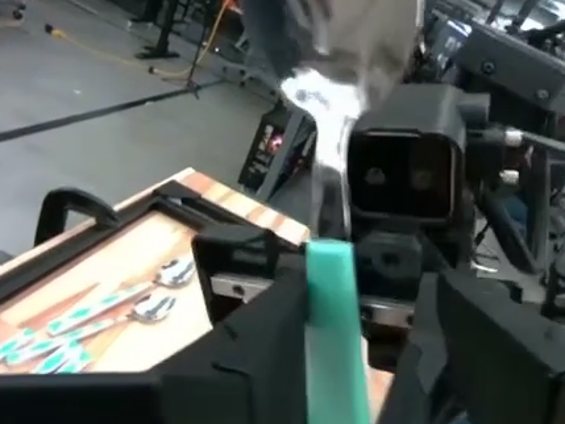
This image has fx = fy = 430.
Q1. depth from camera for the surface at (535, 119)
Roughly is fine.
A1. 0.19m.

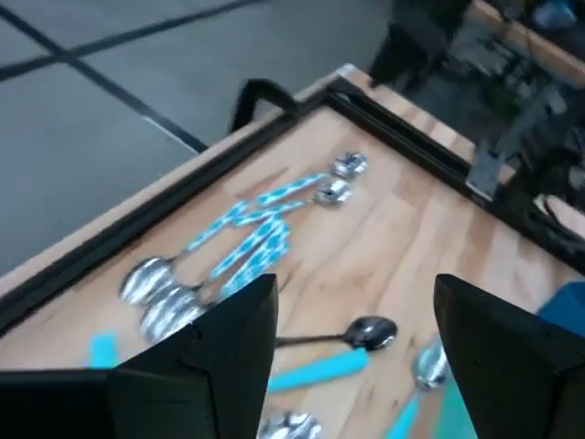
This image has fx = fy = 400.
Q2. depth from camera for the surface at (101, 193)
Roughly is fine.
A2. 1.46m.

